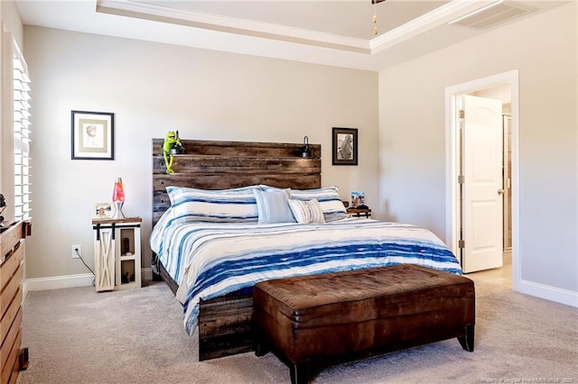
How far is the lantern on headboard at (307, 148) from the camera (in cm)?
515.0
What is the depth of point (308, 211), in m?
3.95
